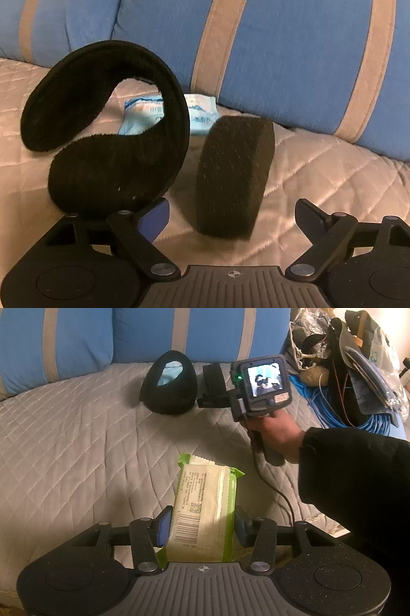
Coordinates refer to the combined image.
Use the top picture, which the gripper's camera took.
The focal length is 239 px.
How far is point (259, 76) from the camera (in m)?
0.308
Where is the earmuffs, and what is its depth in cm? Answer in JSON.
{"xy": [109, 127], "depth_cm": 25.0}
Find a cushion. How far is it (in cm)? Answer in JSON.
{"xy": [284, 29], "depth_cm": 28.2}
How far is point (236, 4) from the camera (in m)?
0.278
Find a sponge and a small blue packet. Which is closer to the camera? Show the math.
Sponge: at (235, 174), depth: about 16.3 cm
Small blue packet: at (195, 111), depth: about 28.8 cm
Compare the depths: 16.3 < 28.8
Closer: sponge
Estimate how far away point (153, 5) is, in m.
0.292
